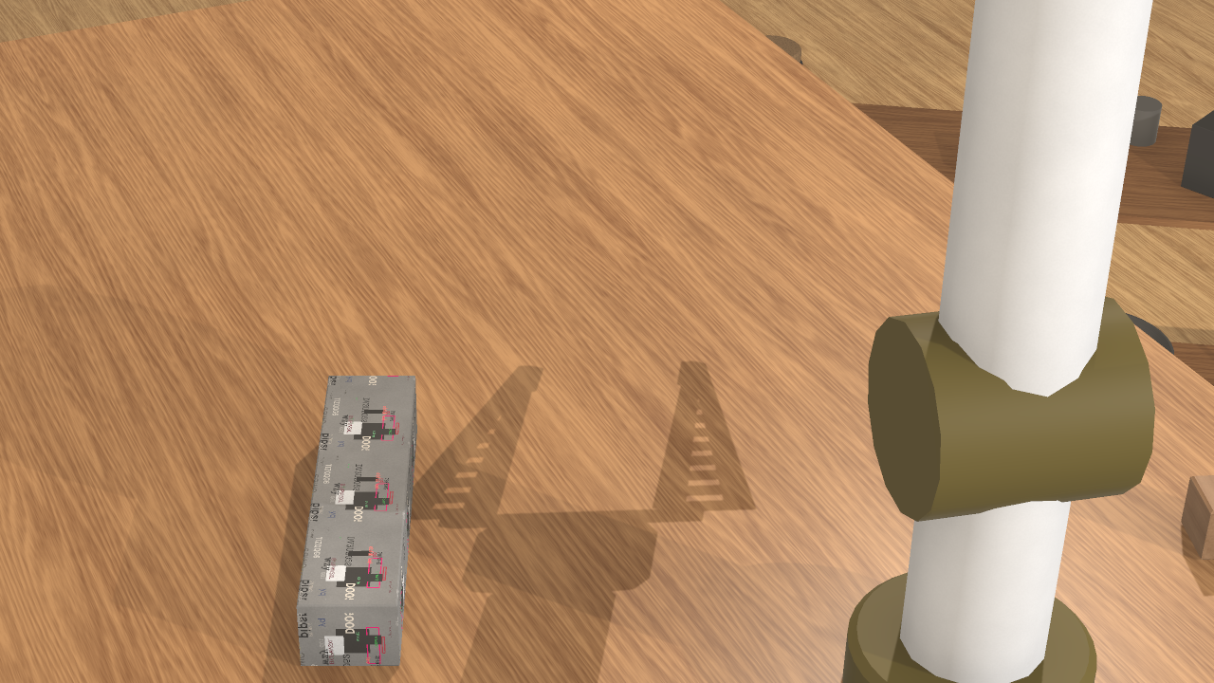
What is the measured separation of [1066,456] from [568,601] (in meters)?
0.28

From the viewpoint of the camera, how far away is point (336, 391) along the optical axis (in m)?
1.13

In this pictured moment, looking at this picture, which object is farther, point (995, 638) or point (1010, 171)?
point (995, 638)

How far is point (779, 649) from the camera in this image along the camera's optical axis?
1.02m

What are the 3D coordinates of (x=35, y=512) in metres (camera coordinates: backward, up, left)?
(-1.101, -0.087, 0.291)

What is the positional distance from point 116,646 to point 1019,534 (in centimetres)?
42.2

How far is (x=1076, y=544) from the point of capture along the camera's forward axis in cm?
109.7

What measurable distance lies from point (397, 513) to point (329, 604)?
7.3cm

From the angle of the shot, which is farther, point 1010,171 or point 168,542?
point 168,542

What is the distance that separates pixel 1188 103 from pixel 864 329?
2.34 m

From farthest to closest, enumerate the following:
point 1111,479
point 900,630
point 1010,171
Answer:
point 900,630 → point 1111,479 → point 1010,171

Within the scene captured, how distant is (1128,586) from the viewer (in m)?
1.07

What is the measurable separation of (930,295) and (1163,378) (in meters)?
0.15

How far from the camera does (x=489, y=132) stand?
1.47m

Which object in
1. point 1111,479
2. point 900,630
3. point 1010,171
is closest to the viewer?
point 1010,171

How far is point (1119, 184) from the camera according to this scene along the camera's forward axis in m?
0.84

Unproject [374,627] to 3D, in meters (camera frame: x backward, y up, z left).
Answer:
(-0.995, -0.131, 0.107)

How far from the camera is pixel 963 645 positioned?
943 mm

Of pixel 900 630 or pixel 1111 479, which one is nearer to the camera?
pixel 1111 479

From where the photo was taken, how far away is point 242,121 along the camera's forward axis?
147.0 centimetres

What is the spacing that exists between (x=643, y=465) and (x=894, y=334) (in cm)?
27.4

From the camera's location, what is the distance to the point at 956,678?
0.95 metres

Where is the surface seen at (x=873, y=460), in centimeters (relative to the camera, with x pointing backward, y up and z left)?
(-115.5, -6.4, -14.2)
